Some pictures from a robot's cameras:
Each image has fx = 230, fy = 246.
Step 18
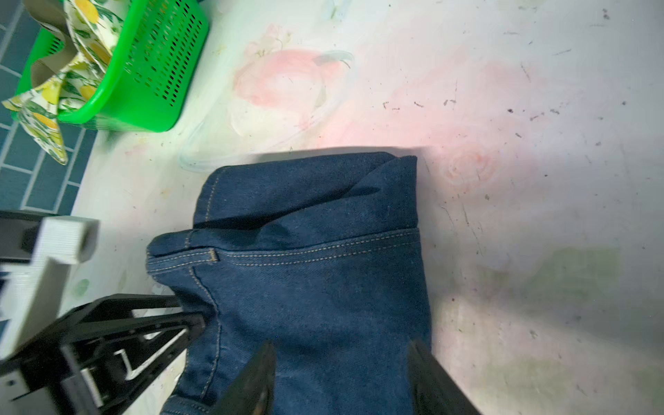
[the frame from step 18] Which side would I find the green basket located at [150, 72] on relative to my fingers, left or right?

It's left for the green basket located at [150, 72].

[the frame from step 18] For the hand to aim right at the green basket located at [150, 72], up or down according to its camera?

Up, toward the green basket located at [150, 72].

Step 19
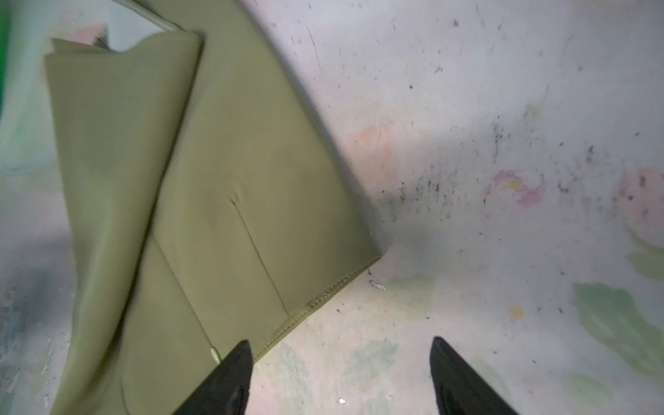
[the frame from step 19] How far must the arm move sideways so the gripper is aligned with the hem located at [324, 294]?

8 mm to the left, roughly.

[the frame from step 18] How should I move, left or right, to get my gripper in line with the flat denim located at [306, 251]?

Left.

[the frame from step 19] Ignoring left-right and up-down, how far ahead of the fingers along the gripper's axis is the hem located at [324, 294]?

67 mm ahead.

